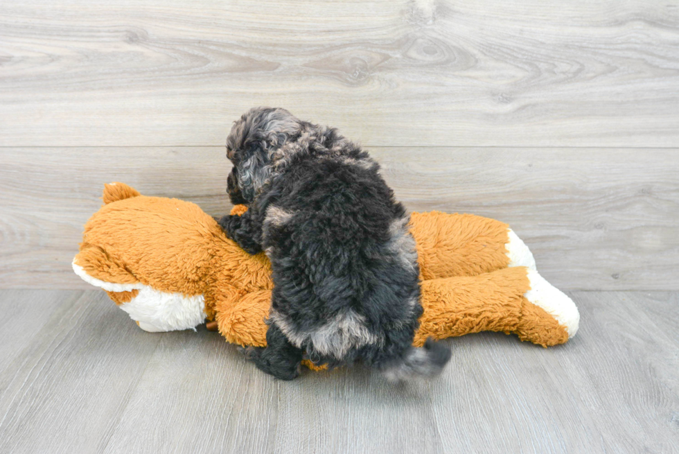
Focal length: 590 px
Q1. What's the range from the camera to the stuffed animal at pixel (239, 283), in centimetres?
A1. 71.5 centimetres

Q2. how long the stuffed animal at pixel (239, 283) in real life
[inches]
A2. 23.6 inches

